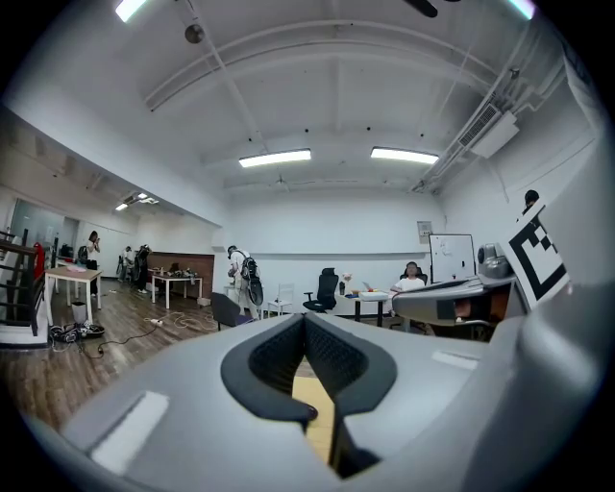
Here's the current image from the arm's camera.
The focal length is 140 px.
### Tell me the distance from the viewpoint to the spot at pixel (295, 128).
2.22 m

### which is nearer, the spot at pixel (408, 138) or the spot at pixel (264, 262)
the spot at pixel (408, 138)

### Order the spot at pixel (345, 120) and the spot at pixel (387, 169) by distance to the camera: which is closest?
the spot at pixel (345, 120)

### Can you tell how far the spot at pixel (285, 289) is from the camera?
2.98 m

